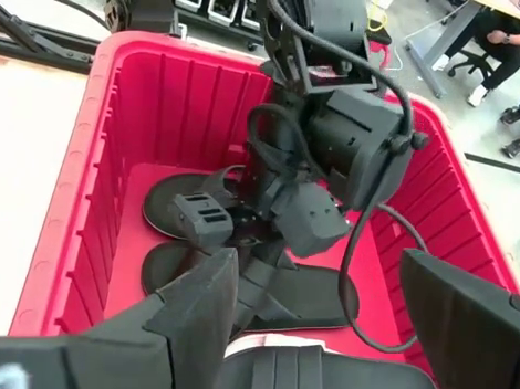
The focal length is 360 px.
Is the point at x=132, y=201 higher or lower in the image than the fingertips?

Higher.

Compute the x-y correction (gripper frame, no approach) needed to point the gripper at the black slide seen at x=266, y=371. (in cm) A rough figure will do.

Left 3 cm, down 22 cm.

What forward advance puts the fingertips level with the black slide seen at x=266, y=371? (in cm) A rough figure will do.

Approximately 16 cm.

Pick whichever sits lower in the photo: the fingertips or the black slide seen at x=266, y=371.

The black slide seen at x=266, y=371.

